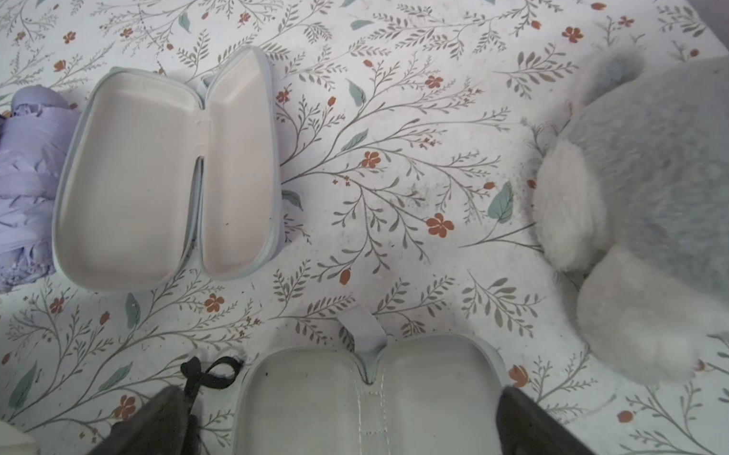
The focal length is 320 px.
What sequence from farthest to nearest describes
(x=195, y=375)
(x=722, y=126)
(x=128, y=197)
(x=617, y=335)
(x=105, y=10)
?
(x=105, y=10), (x=128, y=197), (x=195, y=375), (x=617, y=335), (x=722, y=126)

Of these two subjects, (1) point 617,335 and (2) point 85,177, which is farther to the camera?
(2) point 85,177

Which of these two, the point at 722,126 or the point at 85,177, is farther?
the point at 85,177

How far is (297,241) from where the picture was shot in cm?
25.2

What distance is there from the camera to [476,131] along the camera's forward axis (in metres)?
0.275

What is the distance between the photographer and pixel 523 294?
0.231 m

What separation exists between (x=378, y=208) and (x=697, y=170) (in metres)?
0.171

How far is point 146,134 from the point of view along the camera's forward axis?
0.874 ft

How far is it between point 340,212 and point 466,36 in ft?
0.659

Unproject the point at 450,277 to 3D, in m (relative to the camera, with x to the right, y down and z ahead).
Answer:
(0.061, 0.034, 0.237)

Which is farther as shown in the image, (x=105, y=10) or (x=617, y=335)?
(x=105, y=10)

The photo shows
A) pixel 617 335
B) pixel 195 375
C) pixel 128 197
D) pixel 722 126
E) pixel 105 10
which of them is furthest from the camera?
pixel 105 10

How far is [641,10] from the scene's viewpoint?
12.00 inches

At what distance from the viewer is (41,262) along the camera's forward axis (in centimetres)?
23.1

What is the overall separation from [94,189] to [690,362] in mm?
395

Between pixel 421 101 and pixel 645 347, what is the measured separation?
0.218 metres

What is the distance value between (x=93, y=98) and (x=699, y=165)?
37.8 centimetres

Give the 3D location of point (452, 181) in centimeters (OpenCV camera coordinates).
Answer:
(6.9, -3.4, 26.1)

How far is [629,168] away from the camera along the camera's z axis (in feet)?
0.544

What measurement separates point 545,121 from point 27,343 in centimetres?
45.2

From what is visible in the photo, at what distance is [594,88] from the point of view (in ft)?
0.856

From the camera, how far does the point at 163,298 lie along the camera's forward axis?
0.798 feet

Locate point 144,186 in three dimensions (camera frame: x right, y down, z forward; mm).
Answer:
(-185, -32, 255)
